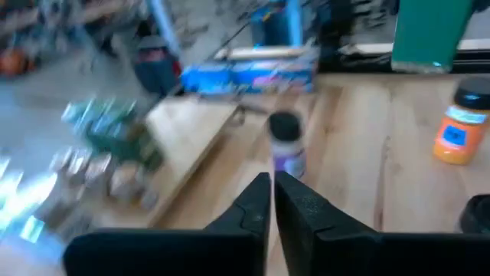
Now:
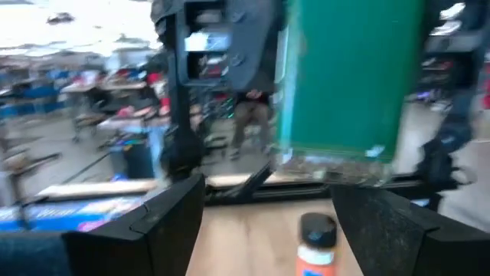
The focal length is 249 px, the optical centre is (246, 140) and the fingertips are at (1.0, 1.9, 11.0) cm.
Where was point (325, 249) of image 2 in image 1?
[477, 111]
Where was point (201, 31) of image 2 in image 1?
out of view
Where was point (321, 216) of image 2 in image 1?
[486, 81]
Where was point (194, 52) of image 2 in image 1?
out of view
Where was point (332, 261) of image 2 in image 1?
[483, 122]
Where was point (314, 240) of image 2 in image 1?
[470, 100]
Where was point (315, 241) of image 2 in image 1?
[470, 101]
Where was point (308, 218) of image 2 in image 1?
[469, 82]
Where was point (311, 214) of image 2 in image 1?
[474, 78]
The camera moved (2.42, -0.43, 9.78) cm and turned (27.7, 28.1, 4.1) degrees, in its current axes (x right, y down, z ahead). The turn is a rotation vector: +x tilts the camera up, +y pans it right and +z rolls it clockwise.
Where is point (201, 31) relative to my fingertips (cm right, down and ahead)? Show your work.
Same point in image 1: out of view, so can't triangulate
Depth by eye: about 17.5 cm
Right of the camera = (x - centre x) * depth / focal length = (201 - 246) * 17.5 / 249 = -3.2 cm
Down from the camera = (y - centre y) * depth / focal length = (31 - 140) * 17.5 / 249 = -7.7 cm
Offset = (right, down, depth) - fingertips = (-3.2, -7.7, 17.5) - (1.0, 1.9, 11.0) = (-4.2, -9.6, 6.5) cm
Between the fingers? no
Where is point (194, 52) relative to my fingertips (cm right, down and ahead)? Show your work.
Same point in image 1: out of view, so can't triangulate
Depth by eye: about 17.8 cm
Right of the camera = (x - centre x) * depth / focal length = (194 - 246) * 17.8 / 249 = -3.7 cm
Down from the camera = (y - centre y) * depth / focal length = (52 - 140) * 17.8 / 249 = -6.3 cm
Offset = (right, down, depth) - fingertips = (-3.7, -6.3, 17.8) - (1.0, 1.9, 11.0) = (-4.7, -8.2, 6.8) cm
Between the fingers? no
